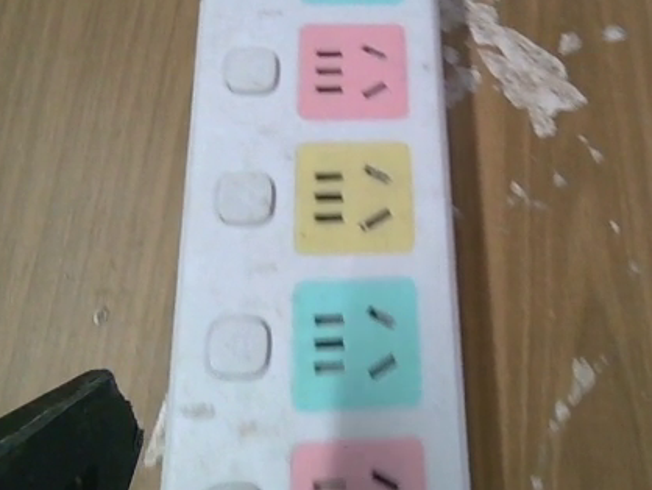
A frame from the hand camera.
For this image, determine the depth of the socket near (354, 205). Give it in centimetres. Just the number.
17.8
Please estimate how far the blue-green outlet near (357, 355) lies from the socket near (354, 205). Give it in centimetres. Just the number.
4.2
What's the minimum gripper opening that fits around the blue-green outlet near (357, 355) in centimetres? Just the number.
3.4
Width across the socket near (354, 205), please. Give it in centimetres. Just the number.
3.3
